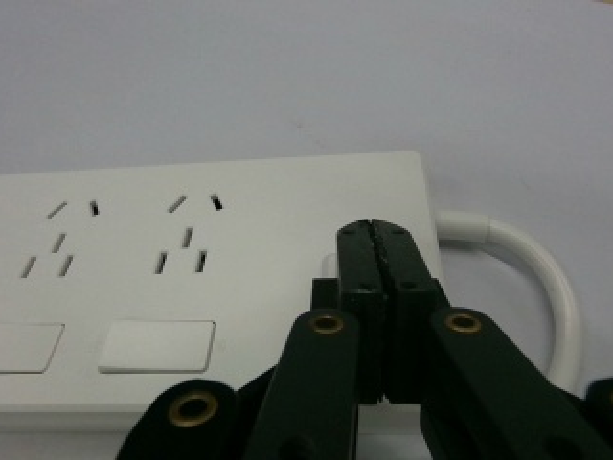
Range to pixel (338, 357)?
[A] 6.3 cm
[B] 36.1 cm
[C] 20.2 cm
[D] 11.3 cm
A
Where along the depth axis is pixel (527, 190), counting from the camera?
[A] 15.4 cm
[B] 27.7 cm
A
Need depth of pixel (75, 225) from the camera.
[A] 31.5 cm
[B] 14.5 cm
B
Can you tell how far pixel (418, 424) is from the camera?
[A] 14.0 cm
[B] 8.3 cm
B
